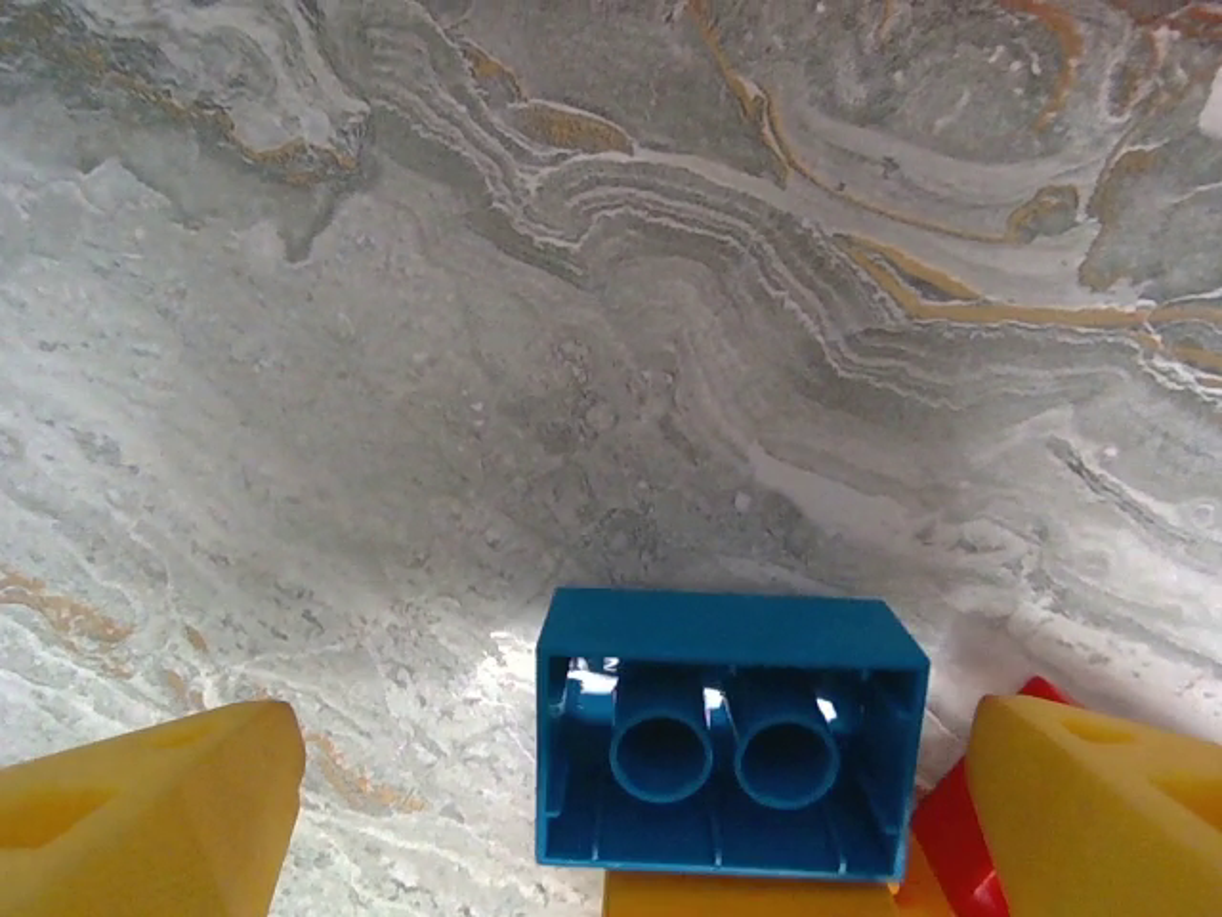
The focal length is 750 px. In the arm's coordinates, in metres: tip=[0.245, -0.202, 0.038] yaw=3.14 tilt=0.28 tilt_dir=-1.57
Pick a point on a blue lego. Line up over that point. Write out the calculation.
Blue lego: pixel (791, 774)
Spot straight below the gripper: (630, 737)
Error right in the image ≈ 0.021 m
Error up in the image ≈ -0.008 m
Image right, in the arm's axes = (cos(yaw), sin(yaw)) = (cos(3.14), sin(3.14)) = (-1.000, 0.002)
Image up, in the arm's axes = (-sin(yaw), cos(yaw)) = (-0.002, -1.000)
Move = error right × image right + error up × image up = 0.021 × (-1.000, 0.002) + (-0.008) × (-0.002, -1.000) = (-0.021, 0.008) m
New position = tip + move = (0.245, -0.202) + (-0.021, 0.008) = (0.224, -0.194) m
Length of the move = √((-0.021)² + 0.008²) = 0.022 m
Lined up to begin with (within 0.02 m)? 0.022 ≥ 0.02, so no
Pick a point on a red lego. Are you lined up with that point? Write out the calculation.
Red lego: pixel (944, 820)
Spot straight below the gripper: (630, 737)
Error right in the image ≈ 0.047 m
Error up in the image ≈ -0.024 m
Image right, in the arm's axes = (cos(yaw), sin(yaw)) = (cos(3.14), sin(3.14)) = (-1.000, 0.002)
Image up, in the arm's axes = (-sin(yaw), cos(yaw)) = (-0.002, -1.000)
Move = error right × image right + error up × image up = 0.047 × (-1.000, 0.002) + (-0.024) × (-0.002, -1.000) = (-0.047, 0.024) m
New position = tip + move = (0.245, -0.202) + (-0.047, 0.024) = (0.198, -0.178) m
Length of the move = √((-0.047)² + 0.024²) = 0.053 m
Lined up (within 0.02 m)? 0.053 ≥ 0.02, so no
